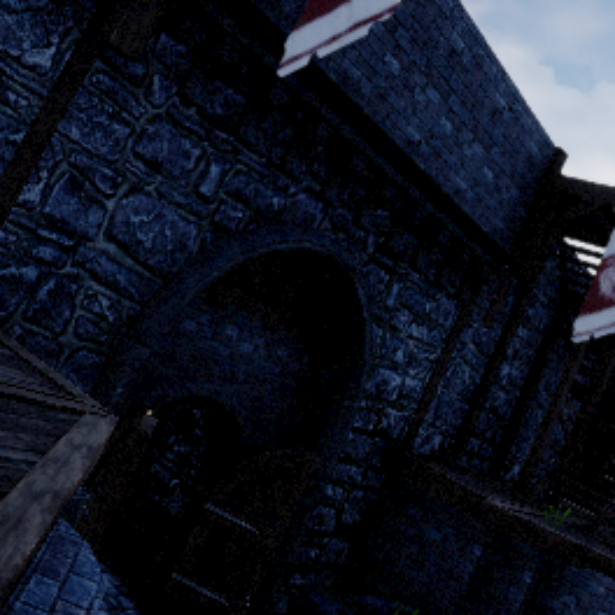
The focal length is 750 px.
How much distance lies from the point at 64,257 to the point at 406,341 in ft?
24.3

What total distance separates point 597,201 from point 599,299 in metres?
2.08

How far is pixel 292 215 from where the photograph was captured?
1076 centimetres

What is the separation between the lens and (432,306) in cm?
1439

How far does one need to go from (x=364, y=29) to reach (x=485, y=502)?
954cm

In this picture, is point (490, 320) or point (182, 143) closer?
point (182, 143)

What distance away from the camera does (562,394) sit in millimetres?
15762

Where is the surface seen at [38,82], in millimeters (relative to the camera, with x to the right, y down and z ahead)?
(-2659, -2279, 7475)

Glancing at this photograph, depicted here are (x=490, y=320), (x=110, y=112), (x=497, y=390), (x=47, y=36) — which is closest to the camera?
(x=47, y=36)

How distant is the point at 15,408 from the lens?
216 inches

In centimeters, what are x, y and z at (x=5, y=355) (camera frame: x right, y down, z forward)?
(-264, 38, 693)

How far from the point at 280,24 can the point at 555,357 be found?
13930 mm

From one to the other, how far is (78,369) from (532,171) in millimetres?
9738

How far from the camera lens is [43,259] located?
8.25 meters

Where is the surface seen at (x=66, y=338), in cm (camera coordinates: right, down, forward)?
(-270, 30, 881)

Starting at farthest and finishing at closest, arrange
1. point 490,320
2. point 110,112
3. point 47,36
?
point 490,320 → point 110,112 → point 47,36

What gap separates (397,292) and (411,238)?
1.00m

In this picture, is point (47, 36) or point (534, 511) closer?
point (47, 36)

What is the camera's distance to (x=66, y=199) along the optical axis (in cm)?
818

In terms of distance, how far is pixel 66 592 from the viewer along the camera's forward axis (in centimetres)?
393

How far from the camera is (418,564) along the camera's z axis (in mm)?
14403

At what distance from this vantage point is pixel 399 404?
14.7m
